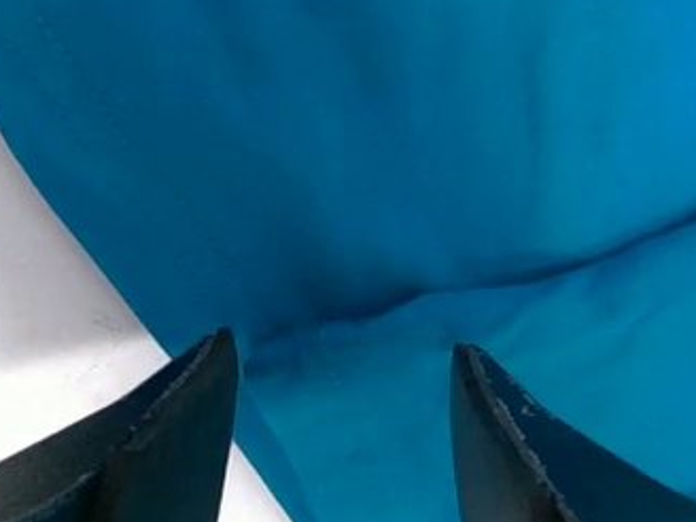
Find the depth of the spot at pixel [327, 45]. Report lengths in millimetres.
around 138 millimetres
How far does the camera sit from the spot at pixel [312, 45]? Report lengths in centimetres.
around 13.8 centimetres
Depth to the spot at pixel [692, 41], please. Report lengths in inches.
around 6.0 inches
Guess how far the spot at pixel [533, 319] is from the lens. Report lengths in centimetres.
around 17.4 centimetres
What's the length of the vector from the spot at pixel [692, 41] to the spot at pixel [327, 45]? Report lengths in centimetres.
around 6.9 centimetres
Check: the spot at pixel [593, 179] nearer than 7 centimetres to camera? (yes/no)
no
